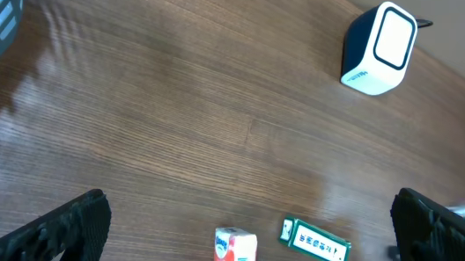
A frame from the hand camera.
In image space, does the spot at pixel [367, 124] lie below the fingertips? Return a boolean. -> False.
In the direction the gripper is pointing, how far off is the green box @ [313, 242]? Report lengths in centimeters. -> 16.3 centimeters along the approach axis.
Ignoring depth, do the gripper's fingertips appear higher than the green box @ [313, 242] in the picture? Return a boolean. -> True.
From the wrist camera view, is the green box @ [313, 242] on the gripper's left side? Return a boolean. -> False
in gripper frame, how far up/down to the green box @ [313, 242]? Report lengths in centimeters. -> The gripper should go 22.7 centimeters down.
